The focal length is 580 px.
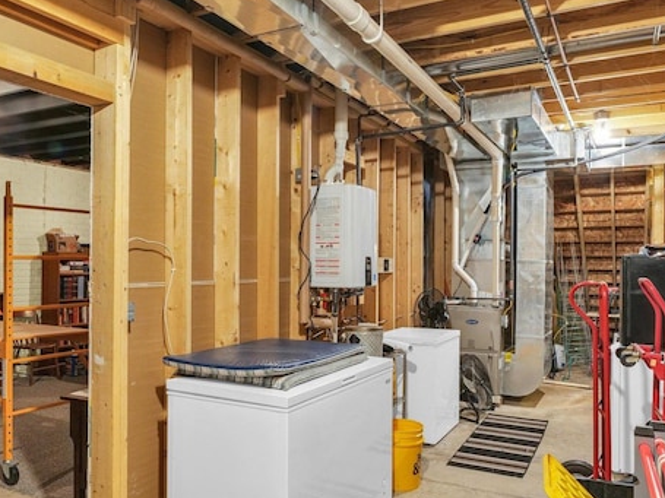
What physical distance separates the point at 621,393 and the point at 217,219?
9.10 ft

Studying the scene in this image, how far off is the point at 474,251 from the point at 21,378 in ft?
17.7

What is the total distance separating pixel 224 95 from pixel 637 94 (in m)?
3.86

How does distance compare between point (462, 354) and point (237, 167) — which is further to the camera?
point (462, 354)

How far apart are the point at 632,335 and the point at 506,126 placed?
234cm

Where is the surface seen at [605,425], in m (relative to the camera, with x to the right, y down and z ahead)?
(1.44, 0.93, 3.13)

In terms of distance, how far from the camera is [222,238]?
3250mm

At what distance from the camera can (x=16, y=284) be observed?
7217mm

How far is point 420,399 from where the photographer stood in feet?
14.6

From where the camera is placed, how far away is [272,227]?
3.64m

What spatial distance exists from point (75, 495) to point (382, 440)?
1.69 meters

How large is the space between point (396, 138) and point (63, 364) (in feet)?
16.1

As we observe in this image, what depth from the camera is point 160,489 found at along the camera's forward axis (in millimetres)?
2855

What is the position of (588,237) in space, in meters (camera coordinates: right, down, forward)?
(3.56, -0.16, 8.27)

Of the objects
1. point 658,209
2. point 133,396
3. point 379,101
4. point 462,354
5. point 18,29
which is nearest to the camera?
point 18,29

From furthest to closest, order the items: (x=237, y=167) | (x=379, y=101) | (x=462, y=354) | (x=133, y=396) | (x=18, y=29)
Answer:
1. (x=462, y=354)
2. (x=379, y=101)
3. (x=237, y=167)
4. (x=133, y=396)
5. (x=18, y=29)

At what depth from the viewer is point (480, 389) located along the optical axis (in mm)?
5435

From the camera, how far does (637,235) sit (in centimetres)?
801

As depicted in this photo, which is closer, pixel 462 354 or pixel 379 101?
pixel 379 101

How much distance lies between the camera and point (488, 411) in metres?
5.48

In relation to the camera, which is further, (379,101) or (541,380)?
(541,380)

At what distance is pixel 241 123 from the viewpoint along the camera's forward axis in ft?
11.8

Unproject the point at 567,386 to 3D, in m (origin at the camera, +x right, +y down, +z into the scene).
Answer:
(2.66, 1.56, 6.70)
